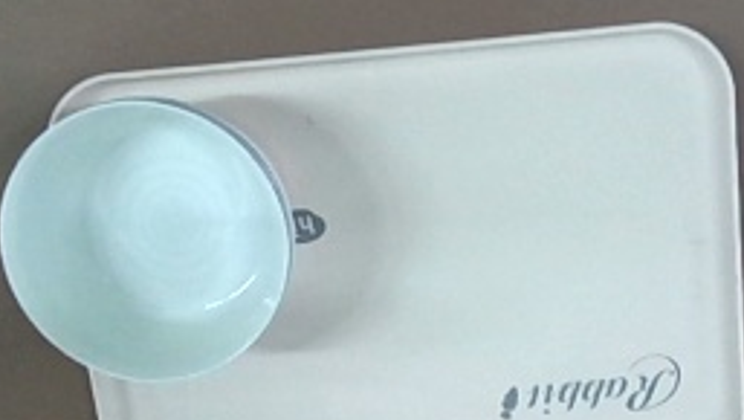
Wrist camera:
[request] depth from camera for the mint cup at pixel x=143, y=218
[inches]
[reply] 19.5 in.
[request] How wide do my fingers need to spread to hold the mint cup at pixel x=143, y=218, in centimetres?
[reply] 11.7 cm.
